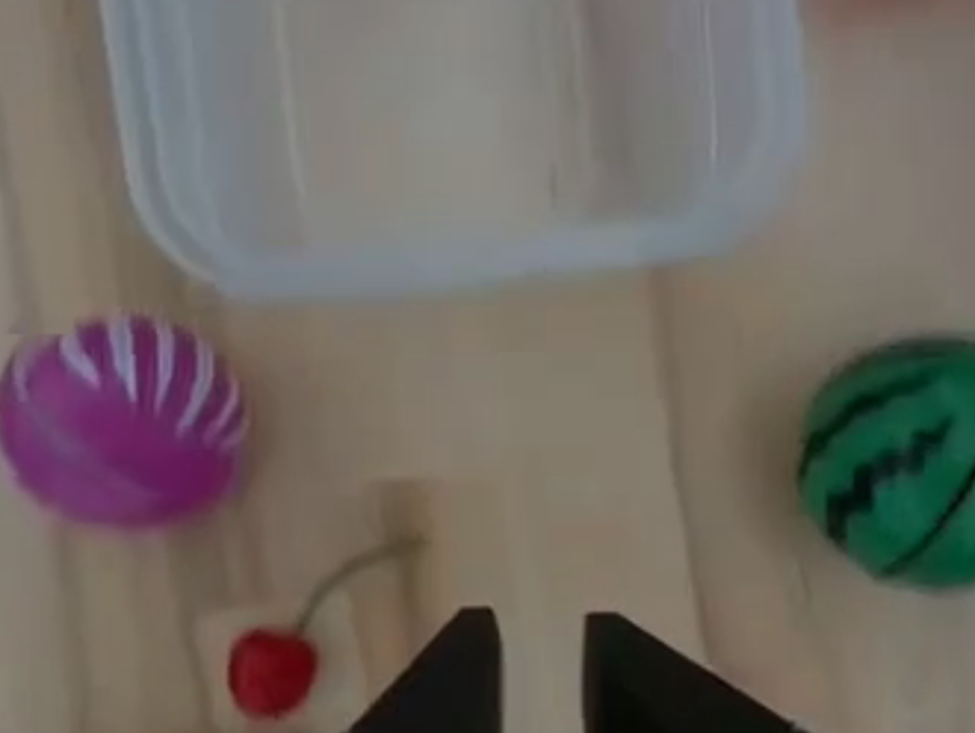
Of the small pink ball at column 119, row 412 and the tupperware tub, which is a longer way from the camera?
Answer:
tupperware tub
will need to grip the small pink ball at column 119, row 412, how wide is it
Use meters.
Answer:
0.057
What depth would a depth sensor at the camera report for the green ball at column 941, row 456 (meters)?
Answer:
0.210
